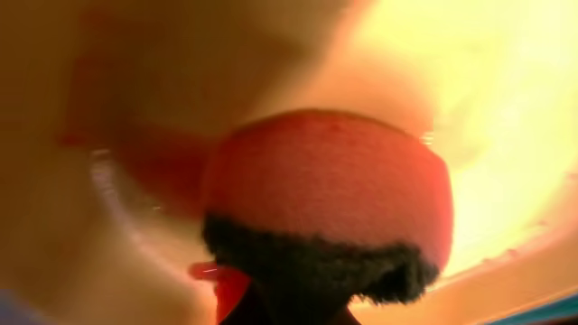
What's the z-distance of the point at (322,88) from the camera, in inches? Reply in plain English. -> Along the camera's viewing axis, the point at (322,88) is 2.9in out.
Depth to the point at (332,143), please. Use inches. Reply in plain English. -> The point at (332,143) lies at roughly 3.0in from the camera.
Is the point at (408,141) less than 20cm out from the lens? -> Yes
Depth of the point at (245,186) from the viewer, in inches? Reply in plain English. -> From the lens, the point at (245,186) is about 3.0in away.
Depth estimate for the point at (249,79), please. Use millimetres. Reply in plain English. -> Seen from the camera, the point at (249,79) lies at a depth of 70mm.
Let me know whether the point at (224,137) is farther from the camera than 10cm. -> No
